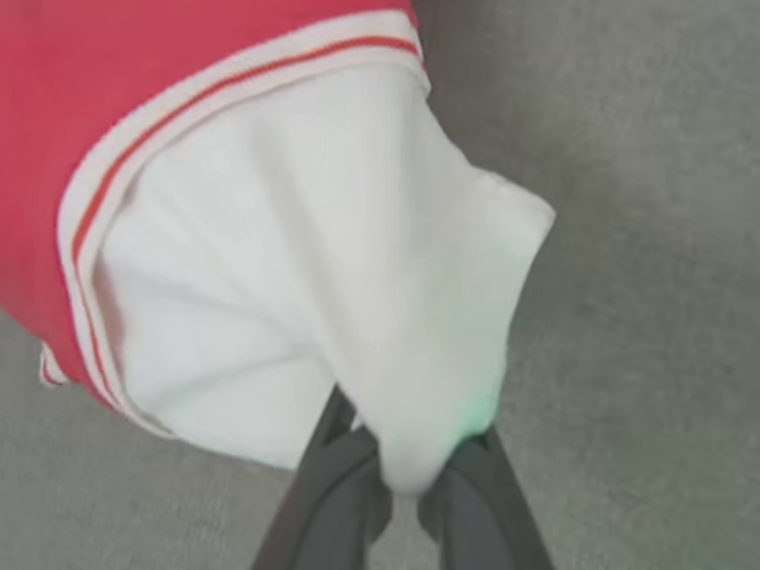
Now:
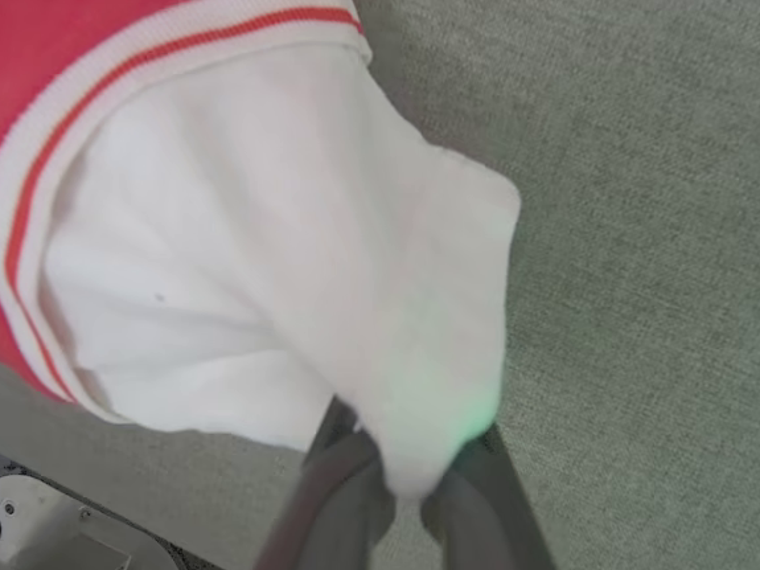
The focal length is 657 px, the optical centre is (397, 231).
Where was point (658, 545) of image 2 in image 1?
out of view
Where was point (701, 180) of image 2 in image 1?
out of view
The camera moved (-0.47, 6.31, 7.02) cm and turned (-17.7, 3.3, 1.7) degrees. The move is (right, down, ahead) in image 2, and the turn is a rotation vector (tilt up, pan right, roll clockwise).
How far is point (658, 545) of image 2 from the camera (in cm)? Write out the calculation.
In image 1: out of view, so can't triangulate
Estimated depth ≈ 15.9 cm
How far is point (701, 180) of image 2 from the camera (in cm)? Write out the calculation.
In image 1: out of view, so can't triangulate
Estimated depth ≈ 14.2 cm
